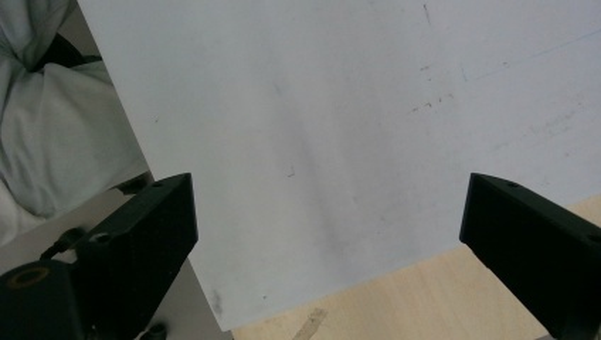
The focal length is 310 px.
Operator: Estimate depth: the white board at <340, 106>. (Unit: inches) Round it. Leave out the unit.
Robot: 9
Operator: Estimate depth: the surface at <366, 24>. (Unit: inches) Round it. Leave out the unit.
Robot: 9
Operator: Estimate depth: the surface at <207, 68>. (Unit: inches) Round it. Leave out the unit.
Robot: 9
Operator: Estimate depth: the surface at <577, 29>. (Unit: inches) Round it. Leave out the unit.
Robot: 9
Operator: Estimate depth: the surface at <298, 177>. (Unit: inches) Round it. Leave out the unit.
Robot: 9
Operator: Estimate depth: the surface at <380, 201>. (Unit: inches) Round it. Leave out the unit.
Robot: 9
